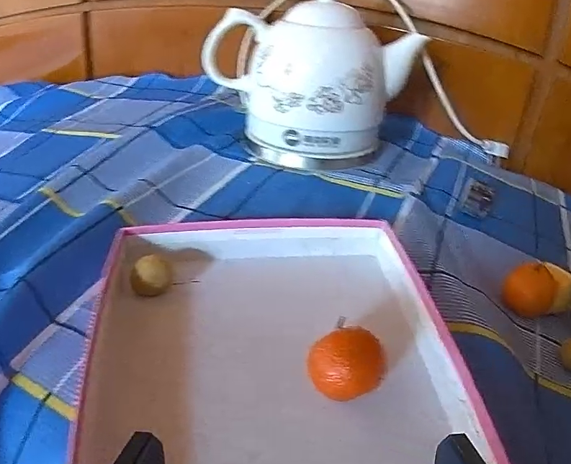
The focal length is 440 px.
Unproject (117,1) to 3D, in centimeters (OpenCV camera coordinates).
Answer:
(-29.5, -42.6, 67.7)

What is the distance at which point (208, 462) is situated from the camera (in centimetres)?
18.1

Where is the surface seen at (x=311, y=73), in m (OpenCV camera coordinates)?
(0.024, -0.155, 0.408)

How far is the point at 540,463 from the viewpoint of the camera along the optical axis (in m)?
0.17

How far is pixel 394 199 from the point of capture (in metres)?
0.40

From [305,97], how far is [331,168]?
8.2 cm

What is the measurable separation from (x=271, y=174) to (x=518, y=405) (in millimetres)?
306

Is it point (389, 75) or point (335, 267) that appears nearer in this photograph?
point (335, 267)

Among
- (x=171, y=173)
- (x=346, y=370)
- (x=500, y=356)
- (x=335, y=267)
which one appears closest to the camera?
(x=346, y=370)

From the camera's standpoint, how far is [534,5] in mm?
443

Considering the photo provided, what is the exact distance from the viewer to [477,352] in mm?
236

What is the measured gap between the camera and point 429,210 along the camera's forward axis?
38.7cm

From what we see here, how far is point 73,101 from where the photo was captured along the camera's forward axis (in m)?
0.65

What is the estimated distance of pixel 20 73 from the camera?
2.772 feet

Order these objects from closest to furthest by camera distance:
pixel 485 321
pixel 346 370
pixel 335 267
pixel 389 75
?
1. pixel 346 370
2. pixel 485 321
3. pixel 335 267
4. pixel 389 75

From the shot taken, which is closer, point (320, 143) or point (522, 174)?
point (320, 143)

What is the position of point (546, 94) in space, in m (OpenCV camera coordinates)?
(0.338, -0.199, 0.495)

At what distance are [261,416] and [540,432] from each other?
0.498 ft

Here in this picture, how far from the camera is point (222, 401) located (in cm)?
21.1

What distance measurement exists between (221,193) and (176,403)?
227 millimetres

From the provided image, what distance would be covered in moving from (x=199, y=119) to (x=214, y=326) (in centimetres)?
34.3

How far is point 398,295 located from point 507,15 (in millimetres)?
429

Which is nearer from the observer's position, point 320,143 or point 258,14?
point 320,143
